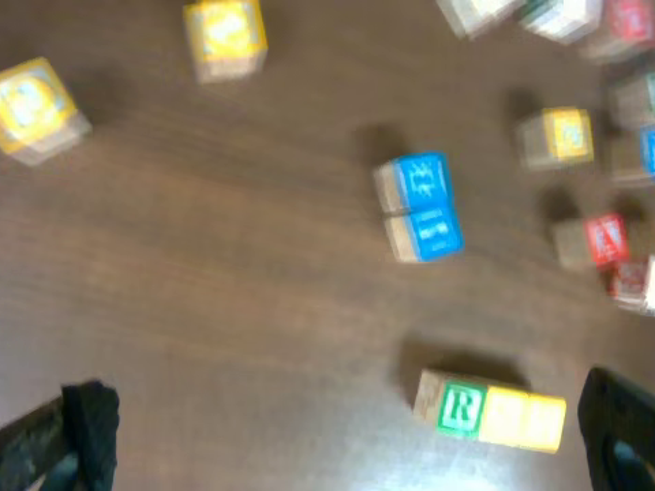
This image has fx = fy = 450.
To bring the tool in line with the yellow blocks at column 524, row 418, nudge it right.
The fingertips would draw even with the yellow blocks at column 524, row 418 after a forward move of 13.3 centimeters.
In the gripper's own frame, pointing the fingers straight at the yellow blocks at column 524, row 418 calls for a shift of 12.1 centimeters to the right and 14.8 centimeters down.
